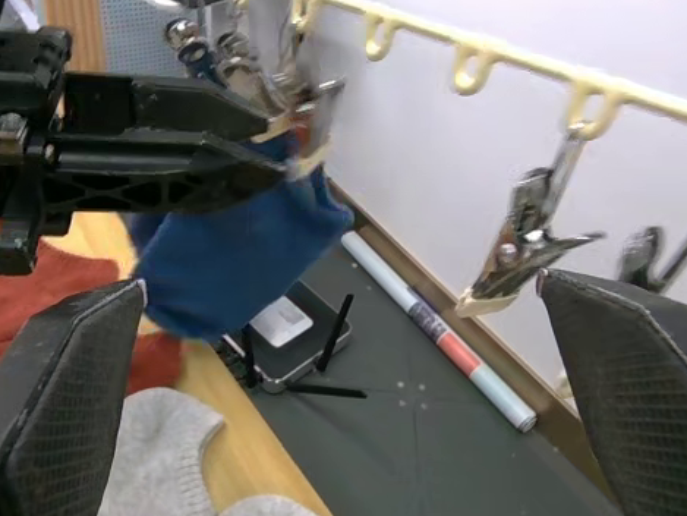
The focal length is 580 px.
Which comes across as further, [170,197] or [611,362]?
[170,197]

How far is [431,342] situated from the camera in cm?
124.3

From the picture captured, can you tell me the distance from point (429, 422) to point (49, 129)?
1.029m

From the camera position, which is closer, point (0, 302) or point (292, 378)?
point (0, 302)

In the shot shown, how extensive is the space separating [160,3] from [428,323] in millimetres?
806

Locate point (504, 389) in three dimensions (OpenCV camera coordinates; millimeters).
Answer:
(308, 252, 1146)

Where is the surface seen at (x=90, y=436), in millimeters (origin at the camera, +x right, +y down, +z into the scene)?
(-35, 25, 78)

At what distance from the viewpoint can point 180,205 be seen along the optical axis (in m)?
0.173

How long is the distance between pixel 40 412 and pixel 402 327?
1211mm

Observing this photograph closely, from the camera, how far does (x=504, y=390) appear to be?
1.143m

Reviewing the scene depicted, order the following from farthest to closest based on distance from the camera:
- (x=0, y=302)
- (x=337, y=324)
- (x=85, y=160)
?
(x=337, y=324) → (x=0, y=302) → (x=85, y=160)

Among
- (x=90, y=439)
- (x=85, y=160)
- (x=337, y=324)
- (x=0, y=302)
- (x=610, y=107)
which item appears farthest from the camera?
(x=337, y=324)

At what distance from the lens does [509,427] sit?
112.6 centimetres

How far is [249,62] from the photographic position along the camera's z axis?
0.203 metres

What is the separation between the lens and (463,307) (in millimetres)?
178

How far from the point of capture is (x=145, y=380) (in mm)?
338

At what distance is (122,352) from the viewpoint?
0.306ft

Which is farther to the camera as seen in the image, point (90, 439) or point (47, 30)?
point (47, 30)

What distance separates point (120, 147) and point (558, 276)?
0.123 metres

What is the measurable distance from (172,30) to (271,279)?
0.121m

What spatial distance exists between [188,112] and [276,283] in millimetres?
106

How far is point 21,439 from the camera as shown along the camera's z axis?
60 mm

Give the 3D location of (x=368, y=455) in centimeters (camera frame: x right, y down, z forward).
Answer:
(4.2, 34.4, 102.5)
